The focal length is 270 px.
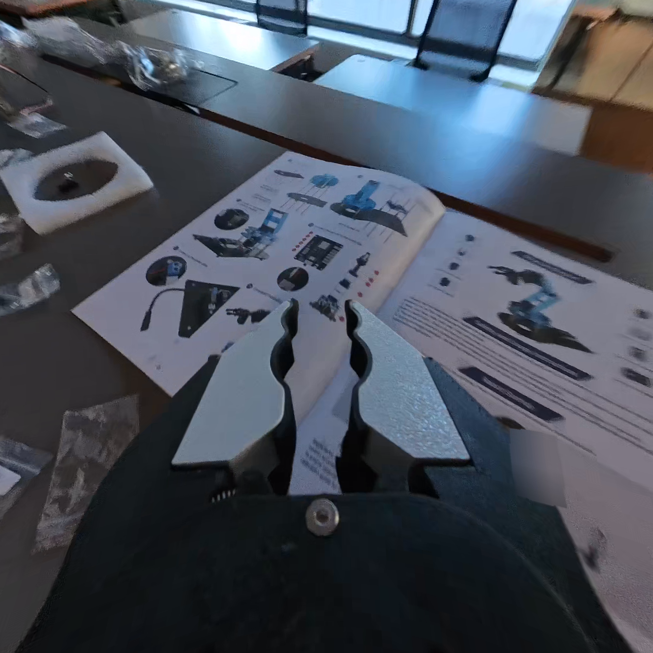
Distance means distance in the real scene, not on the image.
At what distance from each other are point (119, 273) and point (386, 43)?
141.81 inches

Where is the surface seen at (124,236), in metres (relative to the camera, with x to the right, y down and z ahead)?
(-0.195, -0.087, 0.264)

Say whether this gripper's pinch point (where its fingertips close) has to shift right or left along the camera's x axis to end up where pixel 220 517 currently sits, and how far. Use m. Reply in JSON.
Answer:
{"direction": "left", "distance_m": 0.018}

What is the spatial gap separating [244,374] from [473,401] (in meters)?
0.07

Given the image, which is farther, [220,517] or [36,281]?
[36,281]

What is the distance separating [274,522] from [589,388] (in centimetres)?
23.7

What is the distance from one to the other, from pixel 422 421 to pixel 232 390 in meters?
0.06

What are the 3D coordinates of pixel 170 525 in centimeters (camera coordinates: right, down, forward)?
(-2.8, 3.6, 4.9)

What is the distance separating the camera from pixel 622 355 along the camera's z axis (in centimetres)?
20.3

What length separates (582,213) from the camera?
286 millimetres

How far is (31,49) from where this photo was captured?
0.49 m

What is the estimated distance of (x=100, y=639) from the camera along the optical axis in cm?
3.8

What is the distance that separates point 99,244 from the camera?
259 mm

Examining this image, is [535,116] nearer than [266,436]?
No

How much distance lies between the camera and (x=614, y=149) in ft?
6.22

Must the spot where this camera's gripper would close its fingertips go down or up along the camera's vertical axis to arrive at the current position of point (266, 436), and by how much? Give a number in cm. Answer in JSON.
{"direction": "down", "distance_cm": 4.1}

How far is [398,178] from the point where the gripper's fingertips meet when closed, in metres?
0.21

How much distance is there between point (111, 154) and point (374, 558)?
439mm

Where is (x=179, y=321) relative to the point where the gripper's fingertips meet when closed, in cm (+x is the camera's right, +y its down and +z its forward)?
(-11.3, 0.9, 6.0)

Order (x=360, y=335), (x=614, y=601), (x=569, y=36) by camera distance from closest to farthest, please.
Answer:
(x=360, y=335), (x=614, y=601), (x=569, y=36)

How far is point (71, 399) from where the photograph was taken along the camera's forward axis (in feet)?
0.61

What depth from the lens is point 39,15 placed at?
1715 mm

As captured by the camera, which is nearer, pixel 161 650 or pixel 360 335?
pixel 161 650

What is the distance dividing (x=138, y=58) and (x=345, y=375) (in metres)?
0.62

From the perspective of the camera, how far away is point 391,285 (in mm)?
231

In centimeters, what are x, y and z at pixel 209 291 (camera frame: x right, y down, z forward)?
(-9.7, -2.9, 22.8)

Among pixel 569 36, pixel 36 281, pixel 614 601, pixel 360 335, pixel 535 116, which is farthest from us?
pixel 569 36
